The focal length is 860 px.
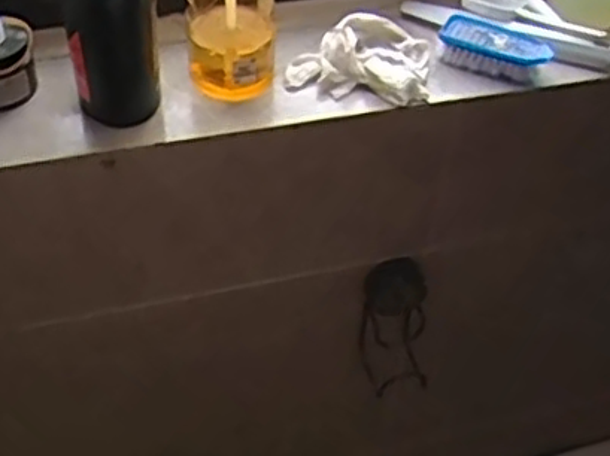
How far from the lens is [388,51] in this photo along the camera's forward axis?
2.401 ft

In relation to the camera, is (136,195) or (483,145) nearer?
(136,195)

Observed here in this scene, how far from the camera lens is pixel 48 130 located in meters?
0.670

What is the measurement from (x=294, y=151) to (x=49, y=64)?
21.2 centimetres

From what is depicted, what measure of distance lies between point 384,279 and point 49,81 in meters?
0.361

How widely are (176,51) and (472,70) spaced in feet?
0.830

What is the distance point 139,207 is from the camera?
705mm

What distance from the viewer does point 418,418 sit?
1161 mm

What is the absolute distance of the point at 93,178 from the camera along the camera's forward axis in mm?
665

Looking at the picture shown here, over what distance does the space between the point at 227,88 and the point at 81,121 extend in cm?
12.0

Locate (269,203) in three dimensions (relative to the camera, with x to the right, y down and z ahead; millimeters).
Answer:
(-31, -22, 746)

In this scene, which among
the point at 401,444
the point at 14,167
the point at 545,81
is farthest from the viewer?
the point at 401,444

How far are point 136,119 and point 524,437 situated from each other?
0.811 metres

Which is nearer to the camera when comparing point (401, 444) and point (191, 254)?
point (191, 254)

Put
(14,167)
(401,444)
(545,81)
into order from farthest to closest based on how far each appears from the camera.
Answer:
(401,444)
(545,81)
(14,167)

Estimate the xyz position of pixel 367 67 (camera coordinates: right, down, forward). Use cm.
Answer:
(5.2, -13.4, 71.2)

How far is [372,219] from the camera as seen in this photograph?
807 millimetres

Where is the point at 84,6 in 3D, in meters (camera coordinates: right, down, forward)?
(-0.157, -0.157, 0.604)

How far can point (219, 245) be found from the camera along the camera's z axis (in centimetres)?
76.6

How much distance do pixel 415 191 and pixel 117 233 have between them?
10.59 inches

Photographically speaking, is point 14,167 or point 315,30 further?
point 315,30

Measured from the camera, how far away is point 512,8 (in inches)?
30.68

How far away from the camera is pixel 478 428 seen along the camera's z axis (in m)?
1.199
